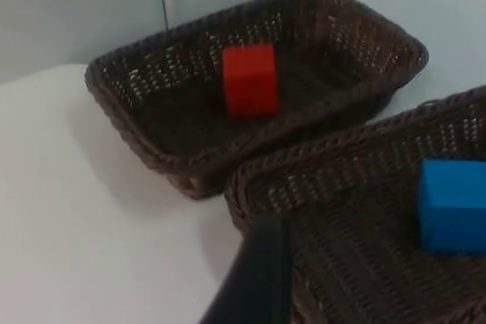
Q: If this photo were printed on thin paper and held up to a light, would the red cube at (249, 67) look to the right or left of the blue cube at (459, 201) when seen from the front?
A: Left
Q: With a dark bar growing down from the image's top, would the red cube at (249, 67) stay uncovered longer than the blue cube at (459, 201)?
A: No
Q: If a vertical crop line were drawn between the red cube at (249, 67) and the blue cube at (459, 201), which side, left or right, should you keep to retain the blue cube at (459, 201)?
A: Right
